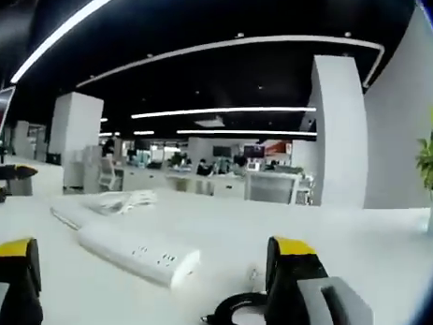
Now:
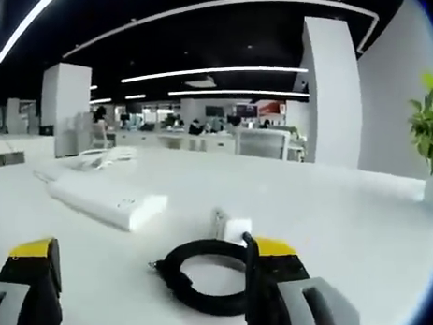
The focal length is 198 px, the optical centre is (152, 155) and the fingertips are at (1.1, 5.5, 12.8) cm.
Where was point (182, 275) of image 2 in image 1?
out of view
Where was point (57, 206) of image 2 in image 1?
[87, 256]
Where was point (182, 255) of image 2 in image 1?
[230, 308]
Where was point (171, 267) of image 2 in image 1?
[223, 321]
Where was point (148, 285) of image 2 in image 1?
out of view
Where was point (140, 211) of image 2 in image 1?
[180, 268]
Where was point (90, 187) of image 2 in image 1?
[121, 238]
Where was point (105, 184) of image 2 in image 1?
[135, 234]
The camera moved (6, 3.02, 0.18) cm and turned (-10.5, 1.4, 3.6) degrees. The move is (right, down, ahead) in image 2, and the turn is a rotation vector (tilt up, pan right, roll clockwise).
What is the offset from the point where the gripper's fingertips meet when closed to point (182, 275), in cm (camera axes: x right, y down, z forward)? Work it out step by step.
Same point in image 1: out of view, so can't triangulate
Estimated depth ≈ 13.4 cm
Right of the camera ≈ 2.3 cm
Down from the camera ≈ 9.5 cm
Offset = (right, down, depth) - fingertips = (2.3, 9.5, 13.4) - (1.1, 5.5, 12.8) = (1.2, 4.0, 0.6) cm
Would closing now pinch that exact spot? no
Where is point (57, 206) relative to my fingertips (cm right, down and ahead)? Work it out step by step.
Same point in image 1: (87, 256)
Lens distortion: too large to triangulate
Estimated depth ≈ 31.1 cm
Right of the camera ≈ -16.7 cm
Down from the camera ≈ 9.0 cm
Offset = (right, down, depth) - fingertips = (-16.7, 9.0, 31.1) - (1.1, 5.5, 12.8) = (-17.8, 3.5, 18.3) cm
Would closing now pinch that exact spot? no
